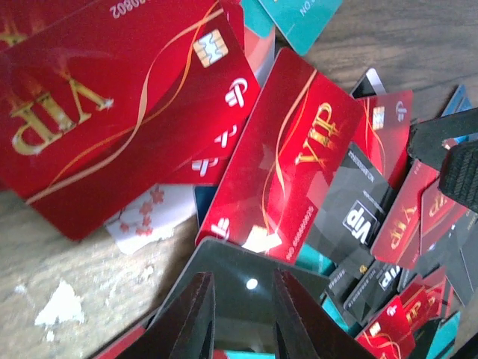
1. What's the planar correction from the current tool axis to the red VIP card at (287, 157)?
1.9 cm right / 2.9 cm up.
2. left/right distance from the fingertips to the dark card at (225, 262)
0.8 cm left.
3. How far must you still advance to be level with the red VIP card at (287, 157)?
4.6 cm.
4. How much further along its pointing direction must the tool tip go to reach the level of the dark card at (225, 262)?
2.5 cm.
